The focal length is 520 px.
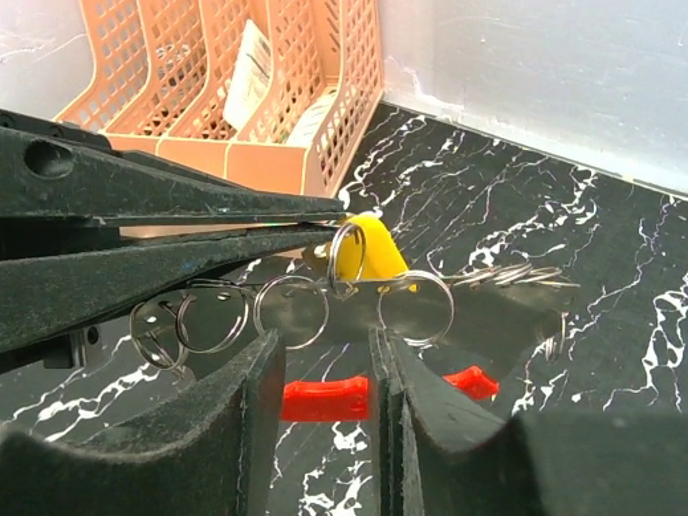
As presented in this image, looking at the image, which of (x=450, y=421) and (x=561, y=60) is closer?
(x=450, y=421)

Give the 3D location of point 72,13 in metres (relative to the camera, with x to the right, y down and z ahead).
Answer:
(-0.351, -0.314, 0.685)

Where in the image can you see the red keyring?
[326, 397]

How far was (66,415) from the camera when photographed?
43.2 cm

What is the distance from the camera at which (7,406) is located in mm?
447

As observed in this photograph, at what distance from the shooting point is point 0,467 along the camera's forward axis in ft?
0.103

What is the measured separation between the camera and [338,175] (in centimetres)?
58.6

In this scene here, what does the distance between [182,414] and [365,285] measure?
8.7 cm

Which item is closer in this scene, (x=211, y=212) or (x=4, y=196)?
(x=4, y=196)

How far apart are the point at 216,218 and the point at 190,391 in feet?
0.186

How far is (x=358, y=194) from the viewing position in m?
0.575

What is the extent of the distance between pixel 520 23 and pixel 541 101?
8.5 cm

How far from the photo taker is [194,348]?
0.523ft

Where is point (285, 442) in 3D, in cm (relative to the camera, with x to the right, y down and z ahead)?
(-4.4, 13.9, 38.7)

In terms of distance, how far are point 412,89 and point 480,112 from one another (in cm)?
10.0

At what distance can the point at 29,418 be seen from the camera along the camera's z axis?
435mm

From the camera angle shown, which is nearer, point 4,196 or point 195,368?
point 4,196

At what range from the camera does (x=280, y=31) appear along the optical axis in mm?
591
